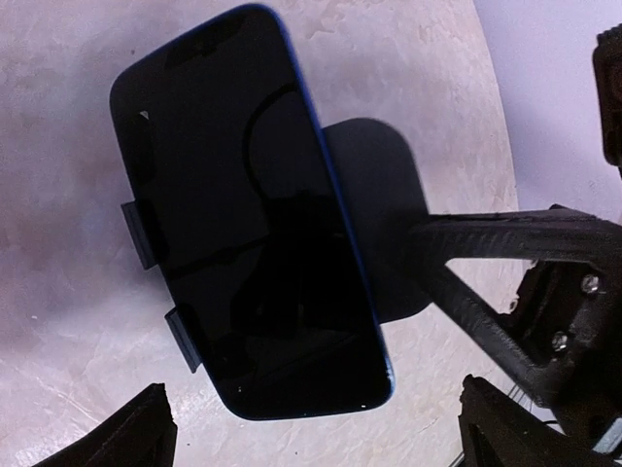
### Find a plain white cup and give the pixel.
I don't see the plain white cup anywhere in the frame.

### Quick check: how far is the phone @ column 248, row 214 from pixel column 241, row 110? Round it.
3 cm

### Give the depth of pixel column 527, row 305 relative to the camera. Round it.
11 cm

